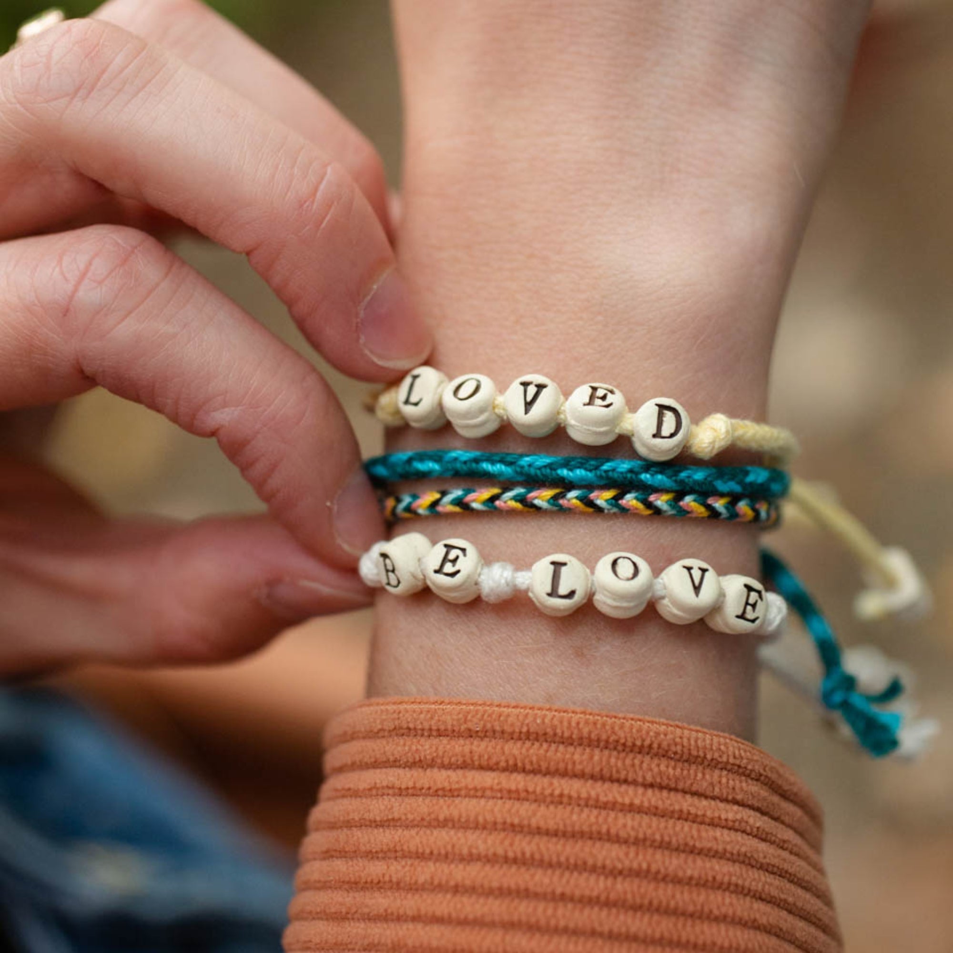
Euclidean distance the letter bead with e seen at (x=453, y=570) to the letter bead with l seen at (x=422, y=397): 2.5 centimetres.
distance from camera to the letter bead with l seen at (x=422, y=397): 20.7 centimetres.
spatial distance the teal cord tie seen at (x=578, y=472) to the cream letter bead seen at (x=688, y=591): 2.1 centimetres.
